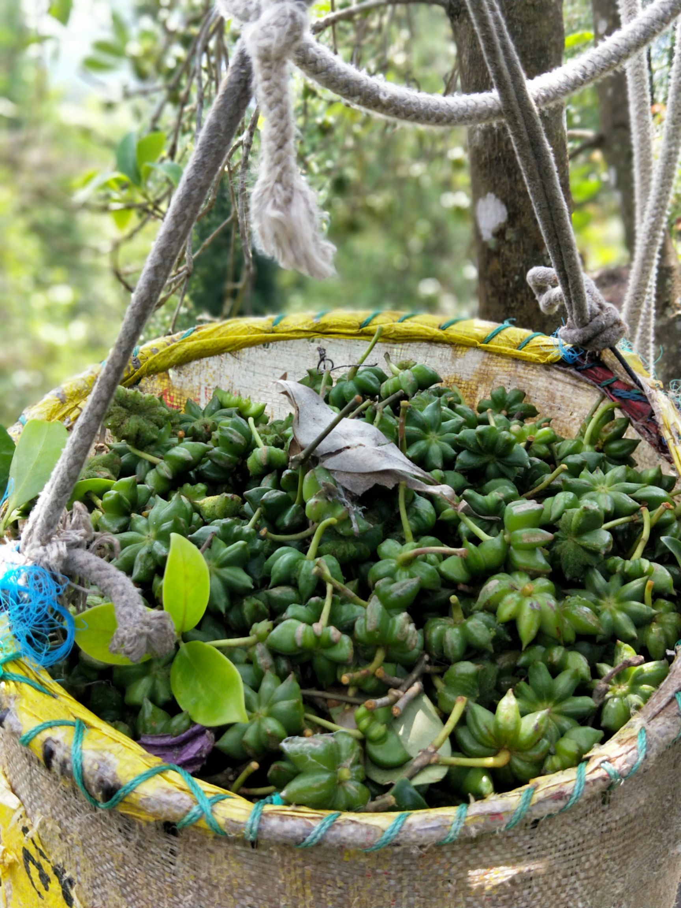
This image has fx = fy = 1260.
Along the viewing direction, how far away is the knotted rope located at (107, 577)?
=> Roughly 60.3 centimetres.
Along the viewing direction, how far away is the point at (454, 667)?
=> Roughly 63.0 centimetres.
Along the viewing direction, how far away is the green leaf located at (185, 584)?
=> Roughly 60.4 centimetres.
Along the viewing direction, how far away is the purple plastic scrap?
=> Roughly 60.2 centimetres.
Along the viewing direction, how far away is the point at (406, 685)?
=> Roughly 63.4 centimetres.
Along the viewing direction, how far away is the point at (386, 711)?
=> Roughly 61.3 centimetres.
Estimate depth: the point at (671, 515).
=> 71.1 centimetres.
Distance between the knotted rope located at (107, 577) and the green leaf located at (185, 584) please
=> Approximately 3.7 centimetres.
